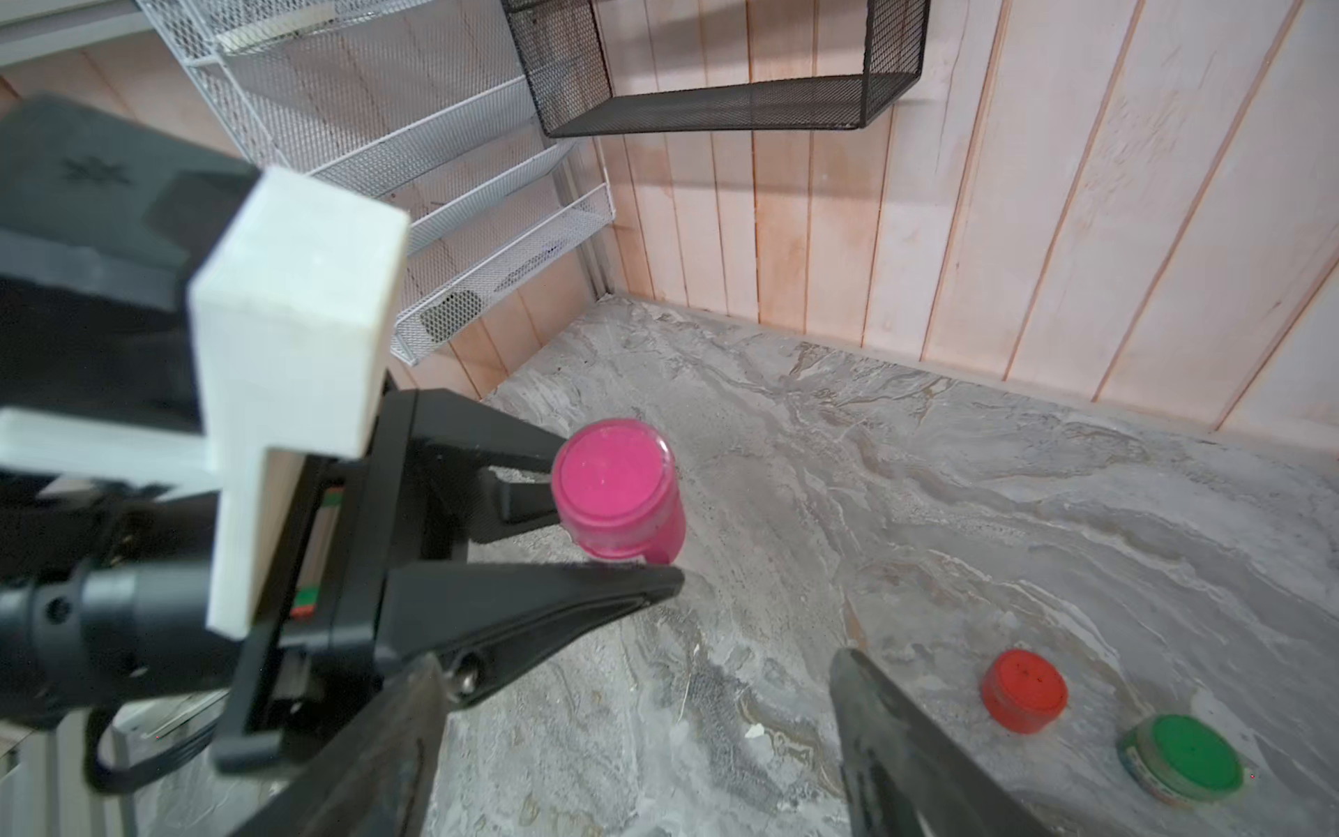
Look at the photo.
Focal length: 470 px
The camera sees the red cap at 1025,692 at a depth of 0.263 m.
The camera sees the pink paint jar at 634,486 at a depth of 0.117 m.
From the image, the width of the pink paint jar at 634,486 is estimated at 0.031 m.
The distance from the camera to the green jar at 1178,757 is 0.233 m.
